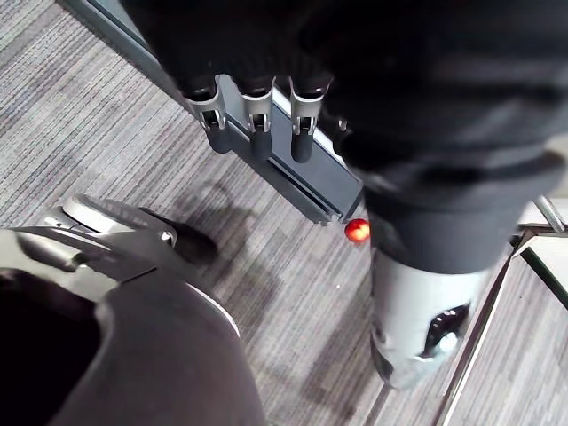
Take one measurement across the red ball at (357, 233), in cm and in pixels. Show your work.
Physical span ≈ 6.0 cm
Edges: (357, 218), (357, 243)
Apparent span = 243 - 218 = 25 px
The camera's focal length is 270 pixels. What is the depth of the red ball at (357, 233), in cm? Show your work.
Depth = focal length · physical span / apparent span = 270 · 6.0 / 25 = 64.8 cm
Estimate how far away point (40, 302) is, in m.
0.127
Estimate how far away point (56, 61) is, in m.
0.494
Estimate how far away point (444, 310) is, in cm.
8.8
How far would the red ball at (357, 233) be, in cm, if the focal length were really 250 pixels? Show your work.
Depth = focal length · physical span / apparent span = 250 · 6.0 / 25 = 60.0 cm
